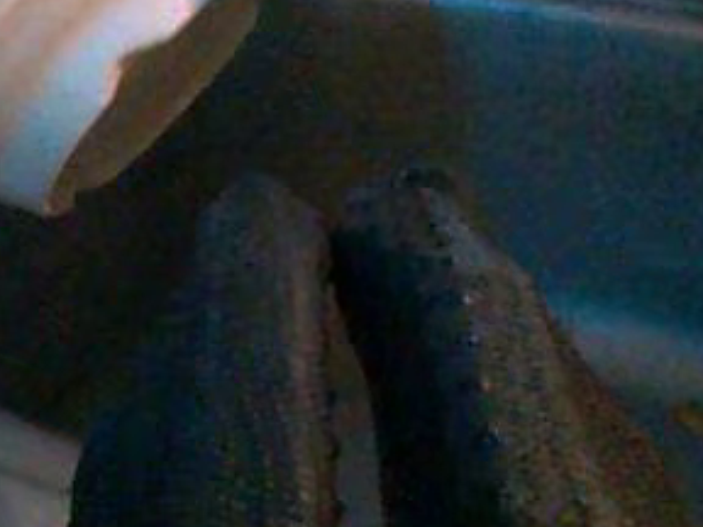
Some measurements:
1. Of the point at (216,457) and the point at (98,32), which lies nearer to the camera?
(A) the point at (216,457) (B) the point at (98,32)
A
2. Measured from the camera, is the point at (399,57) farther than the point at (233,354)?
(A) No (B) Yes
B
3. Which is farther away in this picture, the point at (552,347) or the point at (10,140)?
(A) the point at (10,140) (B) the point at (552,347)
A
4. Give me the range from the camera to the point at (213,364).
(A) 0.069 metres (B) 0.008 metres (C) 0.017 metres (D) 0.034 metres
A
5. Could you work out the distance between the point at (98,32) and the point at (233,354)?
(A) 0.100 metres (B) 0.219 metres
A
